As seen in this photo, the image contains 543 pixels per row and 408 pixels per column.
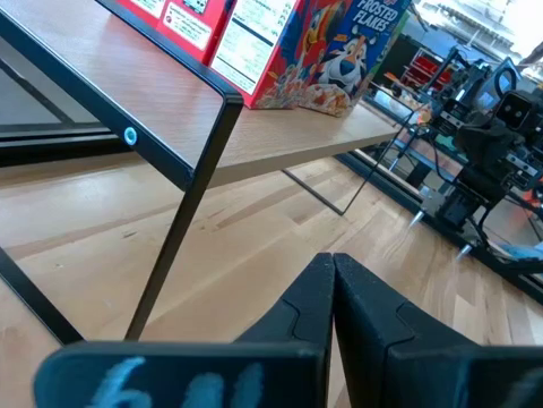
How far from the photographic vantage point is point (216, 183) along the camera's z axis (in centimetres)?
17.6

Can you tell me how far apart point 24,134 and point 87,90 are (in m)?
0.228

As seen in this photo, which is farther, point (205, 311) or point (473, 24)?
point (473, 24)

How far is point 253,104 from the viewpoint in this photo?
0.241m

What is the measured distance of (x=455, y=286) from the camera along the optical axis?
530 mm

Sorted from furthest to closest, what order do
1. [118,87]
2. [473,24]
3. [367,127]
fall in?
[473,24]
[367,127]
[118,87]

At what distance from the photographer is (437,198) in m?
0.747

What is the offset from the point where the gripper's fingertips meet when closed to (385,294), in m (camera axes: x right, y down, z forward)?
(0.004, -0.001, -0.033)

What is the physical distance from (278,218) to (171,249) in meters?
0.276

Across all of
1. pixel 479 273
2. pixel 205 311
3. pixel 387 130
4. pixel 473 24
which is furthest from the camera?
pixel 473 24

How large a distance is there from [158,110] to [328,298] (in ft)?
0.451

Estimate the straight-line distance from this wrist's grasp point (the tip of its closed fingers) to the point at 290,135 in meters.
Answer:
0.150

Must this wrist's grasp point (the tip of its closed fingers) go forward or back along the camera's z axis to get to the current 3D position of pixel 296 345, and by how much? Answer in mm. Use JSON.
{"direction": "back", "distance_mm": 73}

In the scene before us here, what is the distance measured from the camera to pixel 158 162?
16.1 centimetres

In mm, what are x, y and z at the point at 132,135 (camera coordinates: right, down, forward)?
(-59, -29, 163)

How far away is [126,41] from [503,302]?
2.069 feet

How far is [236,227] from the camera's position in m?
0.399

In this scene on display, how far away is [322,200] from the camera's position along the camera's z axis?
557 millimetres

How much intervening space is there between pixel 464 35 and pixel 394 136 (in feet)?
11.480

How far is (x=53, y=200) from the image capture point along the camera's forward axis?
311 millimetres

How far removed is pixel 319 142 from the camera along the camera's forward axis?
264mm

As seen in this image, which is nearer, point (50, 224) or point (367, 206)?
point (50, 224)

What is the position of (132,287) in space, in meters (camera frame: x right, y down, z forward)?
(-0.100, 0.061, 0.275)

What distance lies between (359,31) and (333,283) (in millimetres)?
271

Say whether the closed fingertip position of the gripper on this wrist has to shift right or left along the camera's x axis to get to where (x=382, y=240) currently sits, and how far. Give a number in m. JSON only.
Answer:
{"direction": "right", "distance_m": 0.149}

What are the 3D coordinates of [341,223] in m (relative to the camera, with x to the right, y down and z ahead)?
(0.101, 0.029, 0.522)
